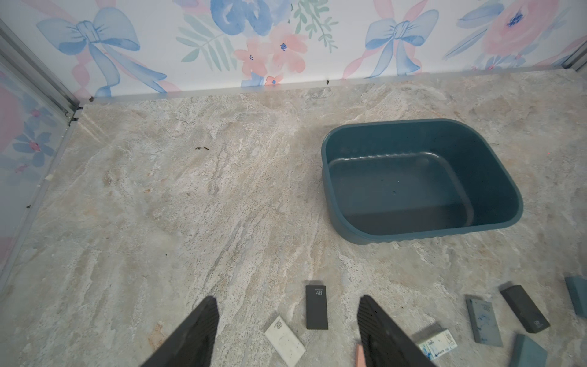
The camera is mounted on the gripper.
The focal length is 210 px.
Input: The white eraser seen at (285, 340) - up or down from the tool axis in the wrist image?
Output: Down
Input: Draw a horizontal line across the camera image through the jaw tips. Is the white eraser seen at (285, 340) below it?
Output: Yes
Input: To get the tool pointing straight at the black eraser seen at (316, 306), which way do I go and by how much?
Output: Right by 3.3cm / down by 14.4cm
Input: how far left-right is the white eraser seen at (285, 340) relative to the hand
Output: Left by 0.4cm
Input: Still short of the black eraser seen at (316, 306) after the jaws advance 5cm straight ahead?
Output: Yes
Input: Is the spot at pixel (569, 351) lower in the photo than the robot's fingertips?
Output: Yes
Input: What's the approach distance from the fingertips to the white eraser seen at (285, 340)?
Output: ~7.1cm
